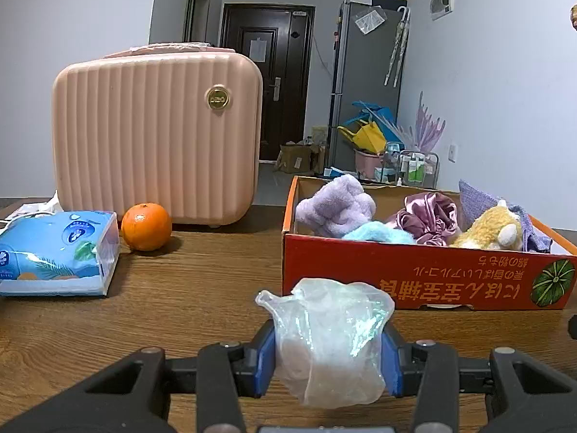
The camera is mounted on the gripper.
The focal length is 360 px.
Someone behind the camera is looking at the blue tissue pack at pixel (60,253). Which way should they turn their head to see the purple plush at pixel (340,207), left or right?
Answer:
Right.
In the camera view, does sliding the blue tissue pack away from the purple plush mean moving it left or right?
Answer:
Left.
